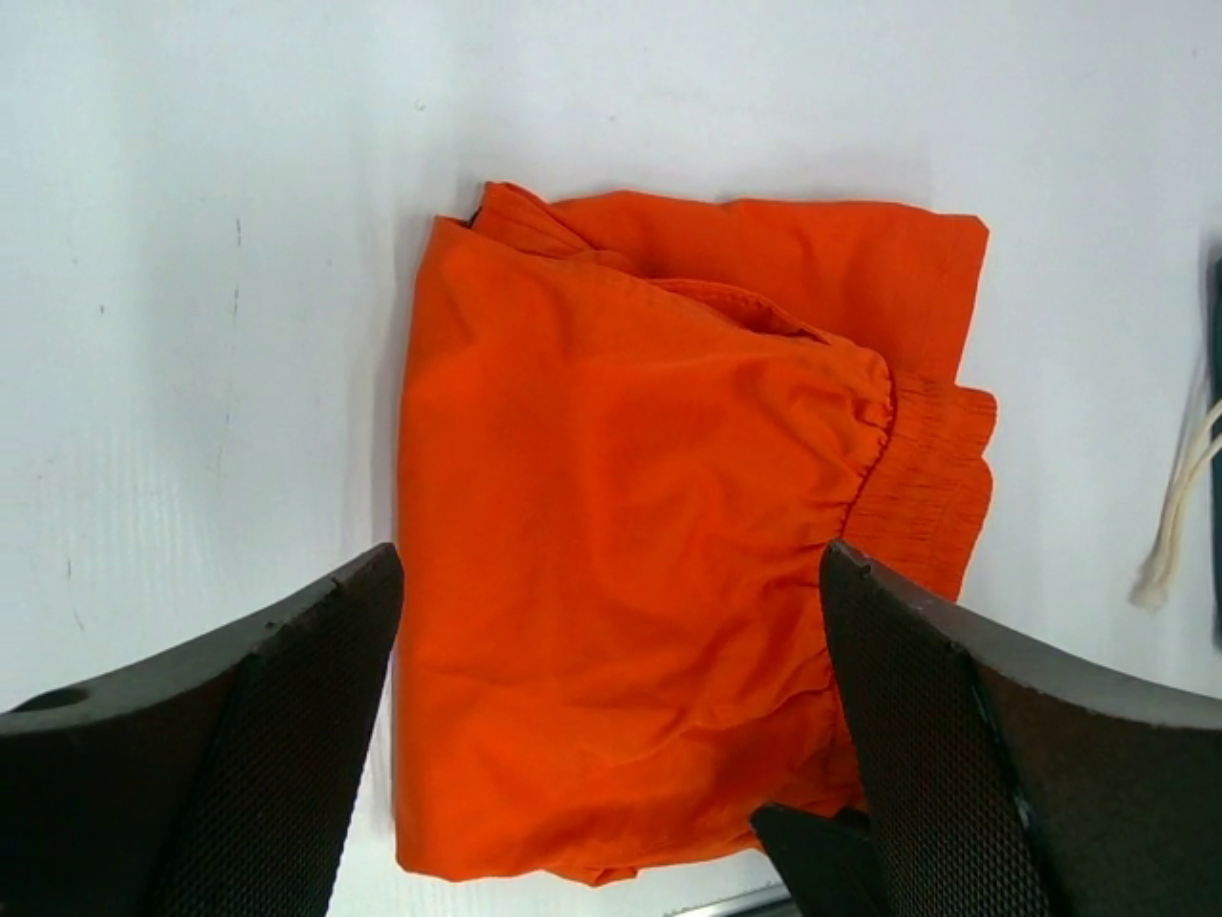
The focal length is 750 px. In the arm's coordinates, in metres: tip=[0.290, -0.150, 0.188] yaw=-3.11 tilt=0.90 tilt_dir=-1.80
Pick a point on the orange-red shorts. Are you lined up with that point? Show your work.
Orange-red shorts: pixel (663, 396)
Where the gripper would land if lowered straight down: (484, 503)
Error right in the image: about 0.071 m
Error up in the image: about 0.043 m
Image right, in the arm's axes = (cos(yaw), sin(yaw)) = (cos(-3.11), sin(-3.11)) = (-1.000, -0.032)
Image up, in the arm's axes = (-sin(yaw), cos(yaw)) = (0.032, -1.000)
Move = error right * image right + error up * image up = 0.071 * (-1.000, -0.032) + 0.043 * (0.032, -1.000) = (-0.070, -0.045) m
Target = tip + move = (0.290, -0.150) + (-0.070, -0.045) = (0.220, -0.195) m
Distance to move = sqrt((-0.070)^2 + (-0.045)^2) = 0.083 m
Lined up (within 0.02 m)? 0.083 >= 0.02, so no
